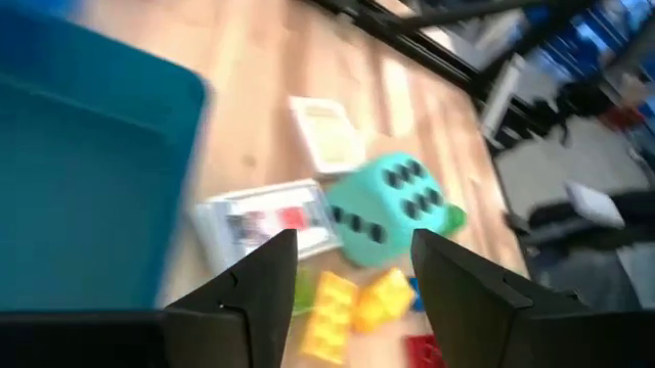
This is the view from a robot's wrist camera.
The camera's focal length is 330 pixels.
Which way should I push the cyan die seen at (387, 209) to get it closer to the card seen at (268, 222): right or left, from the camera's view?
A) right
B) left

B

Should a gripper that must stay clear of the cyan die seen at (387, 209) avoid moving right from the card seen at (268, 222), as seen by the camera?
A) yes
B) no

A

